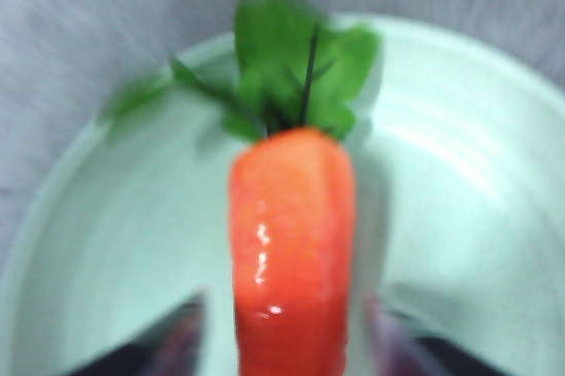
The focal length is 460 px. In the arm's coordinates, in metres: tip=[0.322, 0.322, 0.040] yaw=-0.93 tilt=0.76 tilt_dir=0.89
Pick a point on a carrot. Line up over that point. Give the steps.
Carrot: pixel (290, 276)
Spot straight below the gripper: (287, 301)
Gap right in the image ~ 0.005 m
Gap up in the image ~ 0.004 m
Image right, in the arm's axes = (cos(yaw), sin(yaw)) = (cos(-0.93), sin(-0.93)) = (0.598, -0.802)
Image up, in the arm's axes = (-sin(yaw), cos(yaw)) = (0.802, 0.598)
Move = gap right * image right + gap up * image up = 0.005 * (0.598, -0.802) + 0.004 * (0.802, 0.598) = (0.006, -0.002) m
New position = tip + move = (0.322, 0.322) + (0.006, -0.002) = (0.328, 0.320) m
Distance to move = sqrt(0.006**2 + (-0.002)**2) = 0.006 m
Lined up to begin with (within 0.02 m)? 0.006 < 0.02, so yes
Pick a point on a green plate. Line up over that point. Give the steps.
Green plate: pixel (484, 225)
Spot straight below the gripper: (287, 301)
Gap right in the image ~ 0.061 m
Gap up in the image ~ 0.026 m
Image right, in the arm's axes = (cos(yaw), sin(yaw)) = (cos(-0.93), sin(-0.93)) = (0.598, -0.802)
Image up, in the arm's axes = (-sin(yaw), cos(yaw)) = (0.802, 0.598)
Move = gap right * image right + gap up * image up = 0.061 * (0.598, -0.802) + 0.026 * (0.802, 0.598) = (0.057, -0.033) m
New position = tip + move = (0.322, 0.322) + (0.057, -0.033) = (0.379, 0.289) m
Distance to move = sqrt(0.057**2 + (-0.033)**2) = 0.066 m
Lined up to begin with (within 0.02 m)? 0.066 >= 0.02, so no
